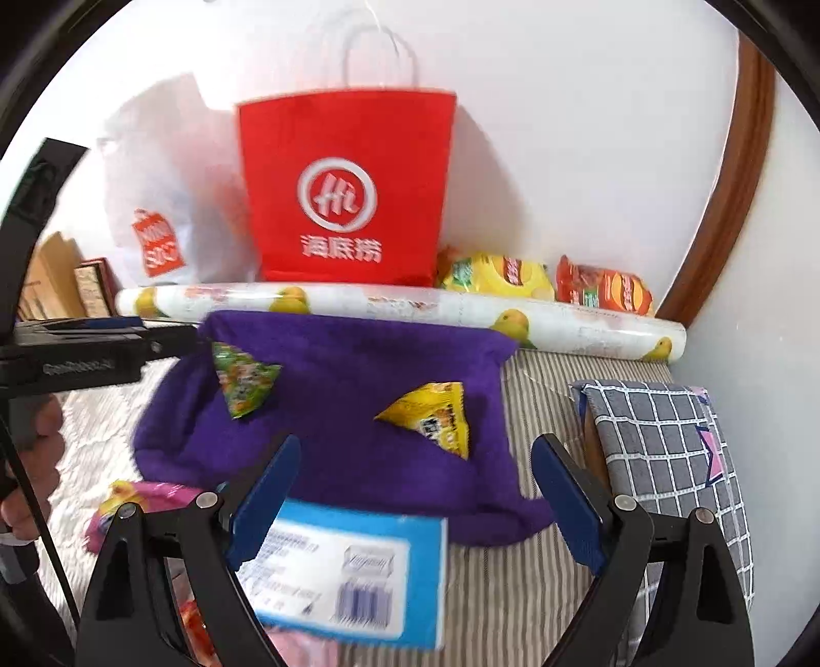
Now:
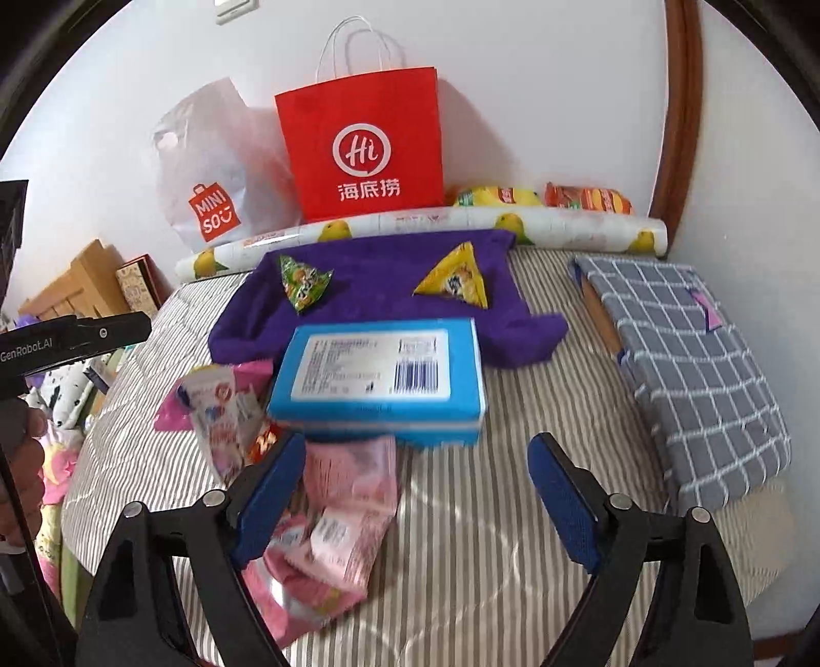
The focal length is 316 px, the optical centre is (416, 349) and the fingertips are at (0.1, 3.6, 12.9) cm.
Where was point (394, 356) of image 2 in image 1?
[339, 572]
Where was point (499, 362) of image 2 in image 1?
[469, 541]
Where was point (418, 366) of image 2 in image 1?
[368, 592]
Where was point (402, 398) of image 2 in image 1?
[345, 628]
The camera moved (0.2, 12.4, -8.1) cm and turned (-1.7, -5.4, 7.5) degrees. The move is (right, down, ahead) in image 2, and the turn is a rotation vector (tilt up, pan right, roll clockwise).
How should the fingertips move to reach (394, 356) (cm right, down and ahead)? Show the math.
Match in image 1: (339, 572)
Lens distortion: too large to triangulate
Depth by eye ≈ 23.3 cm
Right of the camera = (x − centre x) × depth ÷ focal length = (394 − 416) × 23.3 ÷ 316 = -1.6 cm
Down from the camera = (y − centre y) × depth ÷ focal length = (356 − 349) × 23.3 ÷ 316 = 0.5 cm
From the fingertips = (right, down, depth) − fingertips = (-1.6, 0.5, 23.3) − (0.1, 3.6, 12.9) = (-1.7, -3.1, 10.4) cm
Between the fingers? no
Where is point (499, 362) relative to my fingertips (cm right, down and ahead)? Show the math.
Match in image 1: (469, 541)
Lens distortion: too large to triangulate
Depth by eye ≈ 28.8 cm
Right of the camera = (x − centre x) × depth ÷ focal length = (499 − 416) × 28.8 ÷ 316 = 7.6 cm
Down from the camera = (y − centre y) × depth ÷ focal length = (362 − 349) × 28.8 ÷ 316 = 1.2 cm
From the fingertips = (right, down, depth) − fingertips = (7.6, 1.2, 28.8) − (0.1, 3.6, 12.9) = (7.5, -2.4, 15.9) cm
Between the fingers? no
